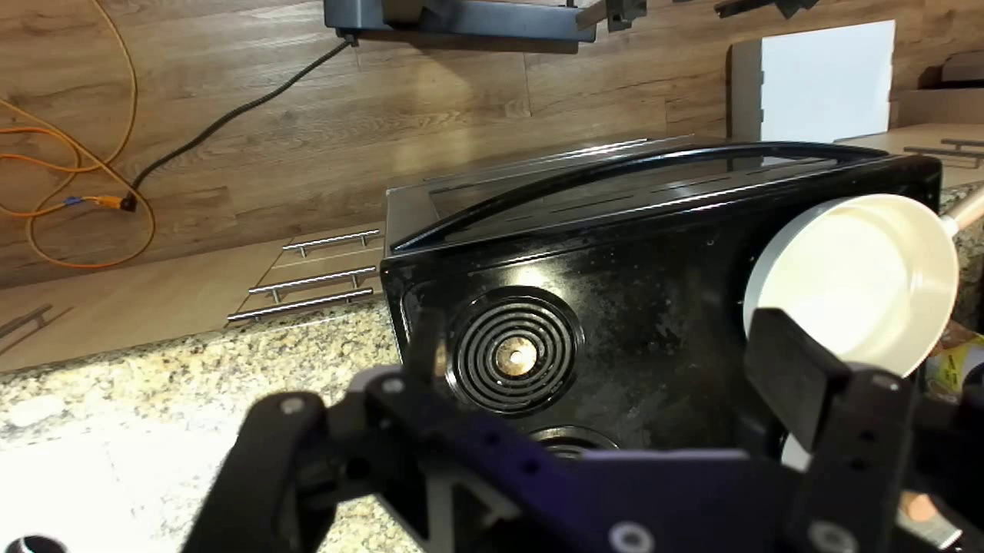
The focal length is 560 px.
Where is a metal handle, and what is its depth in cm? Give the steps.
Pixel: (347, 296)
Edges: (228, 320), (372, 291)
Size in pixels = √((372 − 228)² + (320 − 291)²) = 147 px
Physical size ≈ 19.1 cm
Distance = focal length × physical size ÷ size in pixels = 560 × 19.1 ÷ 147 = 72.8 cm
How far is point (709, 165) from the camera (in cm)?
86.8
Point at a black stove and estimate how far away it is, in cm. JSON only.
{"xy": [582, 279], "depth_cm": 72.3}
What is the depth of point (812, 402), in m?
0.130
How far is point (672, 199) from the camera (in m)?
0.749
